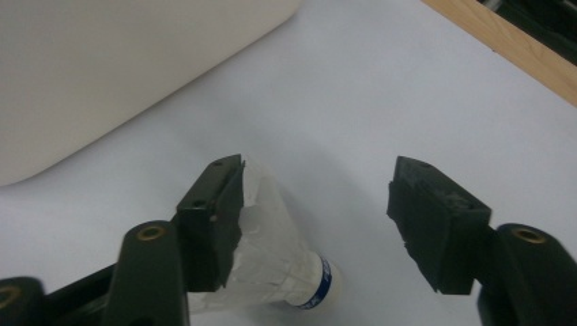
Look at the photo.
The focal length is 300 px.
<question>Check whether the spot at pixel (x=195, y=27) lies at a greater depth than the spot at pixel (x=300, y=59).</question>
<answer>no</answer>
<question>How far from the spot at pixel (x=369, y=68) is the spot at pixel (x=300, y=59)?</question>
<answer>2.1 inches</answer>
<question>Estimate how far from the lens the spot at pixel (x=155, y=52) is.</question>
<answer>5.5 inches</answer>
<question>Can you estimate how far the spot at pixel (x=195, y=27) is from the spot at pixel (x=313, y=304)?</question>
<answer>5.7 inches</answer>
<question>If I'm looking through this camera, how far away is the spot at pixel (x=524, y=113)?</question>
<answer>9.3 inches</answer>
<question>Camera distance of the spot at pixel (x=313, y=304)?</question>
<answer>5.3 inches</answer>
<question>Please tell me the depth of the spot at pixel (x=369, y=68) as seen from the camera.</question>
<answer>8.9 inches</answer>
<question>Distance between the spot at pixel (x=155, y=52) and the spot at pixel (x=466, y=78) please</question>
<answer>9.2 inches</answer>
